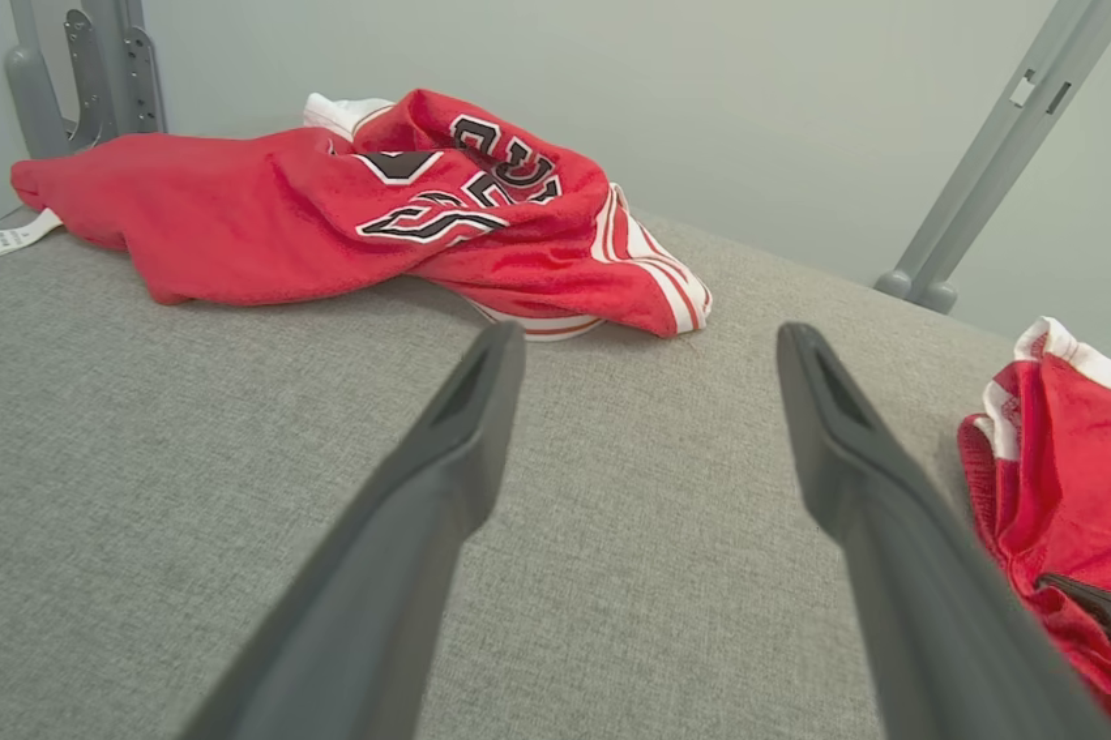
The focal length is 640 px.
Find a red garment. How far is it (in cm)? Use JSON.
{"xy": [291, 215], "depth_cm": 27.9}
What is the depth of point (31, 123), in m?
0.583
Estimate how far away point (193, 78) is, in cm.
69.4
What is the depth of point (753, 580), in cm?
22.9
